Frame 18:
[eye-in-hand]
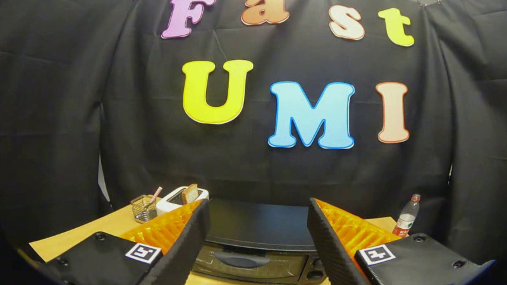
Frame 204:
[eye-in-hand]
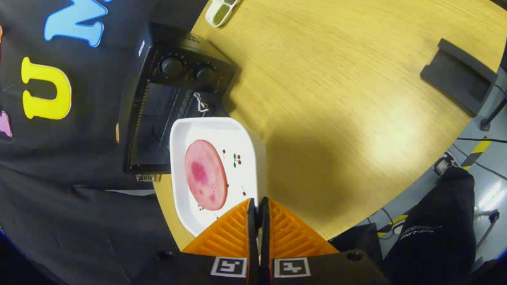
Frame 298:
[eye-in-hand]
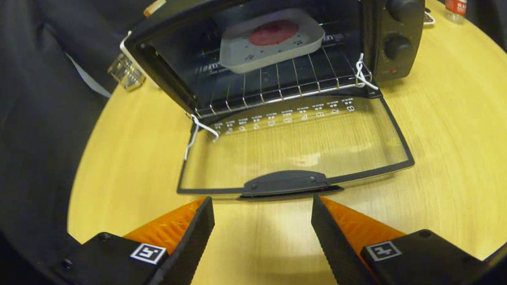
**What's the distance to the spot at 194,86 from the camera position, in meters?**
0.284 meters.

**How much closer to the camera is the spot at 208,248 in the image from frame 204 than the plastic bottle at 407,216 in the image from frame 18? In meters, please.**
0.391 meters.

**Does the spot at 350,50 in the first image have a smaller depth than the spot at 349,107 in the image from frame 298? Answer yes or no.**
No.

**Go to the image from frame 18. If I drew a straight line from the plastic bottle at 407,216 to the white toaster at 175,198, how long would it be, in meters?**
0.772 meters.

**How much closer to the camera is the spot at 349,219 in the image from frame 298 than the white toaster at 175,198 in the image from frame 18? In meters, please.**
0.517 meters.

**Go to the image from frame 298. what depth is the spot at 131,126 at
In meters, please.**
0.426 meters.

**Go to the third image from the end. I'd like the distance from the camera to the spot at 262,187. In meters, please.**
0.831 meters.

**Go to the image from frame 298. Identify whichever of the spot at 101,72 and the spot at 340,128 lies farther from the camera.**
The spot at 101,72.

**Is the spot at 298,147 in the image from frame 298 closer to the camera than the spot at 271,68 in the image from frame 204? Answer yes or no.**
Yes.

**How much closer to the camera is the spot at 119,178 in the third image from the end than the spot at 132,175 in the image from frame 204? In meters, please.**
0.138 meters.

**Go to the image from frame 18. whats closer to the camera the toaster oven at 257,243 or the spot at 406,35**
The toaster oven at 257,243.

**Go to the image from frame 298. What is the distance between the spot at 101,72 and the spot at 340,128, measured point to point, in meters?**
0.975 meters.

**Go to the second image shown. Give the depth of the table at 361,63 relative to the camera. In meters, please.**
0.222 meters.

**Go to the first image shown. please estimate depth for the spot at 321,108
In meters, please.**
0.776 meters.

